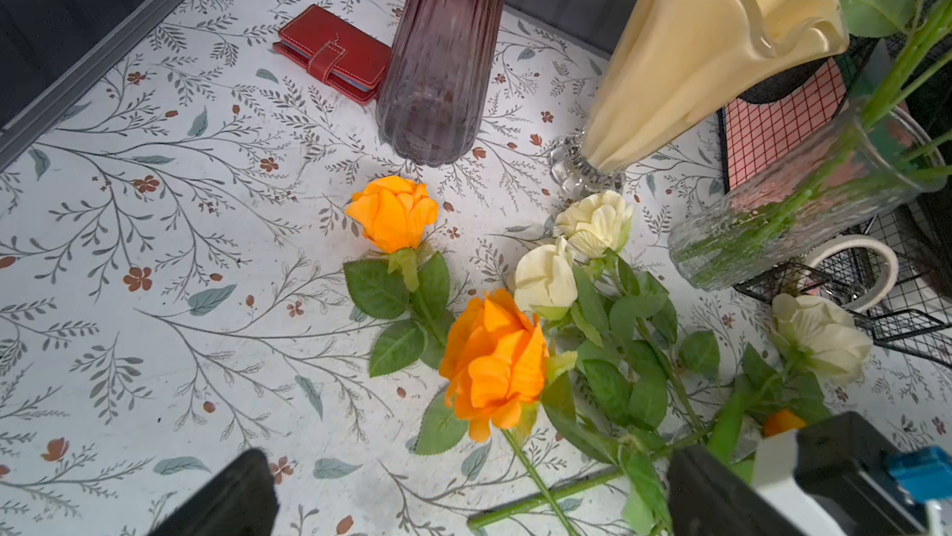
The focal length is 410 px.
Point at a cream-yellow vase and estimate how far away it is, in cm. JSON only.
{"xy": [736, 12], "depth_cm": 24.8}
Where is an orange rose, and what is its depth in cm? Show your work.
Position in the image: (494, 358)
Endpoints: (453, 408), (535, 316)
Apparent span = √((535 - 453)² + (408 - 316)²) = 123 px
True span ≈ 6.9 cm
Distance = focal length · true span / apparent span = 410 · 6.9 / 123 = 23.0 cm
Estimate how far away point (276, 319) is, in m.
0.312
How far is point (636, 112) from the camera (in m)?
0.343
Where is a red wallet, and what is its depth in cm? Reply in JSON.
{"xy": [322, 43], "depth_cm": 40.8}
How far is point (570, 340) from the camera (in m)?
0.368
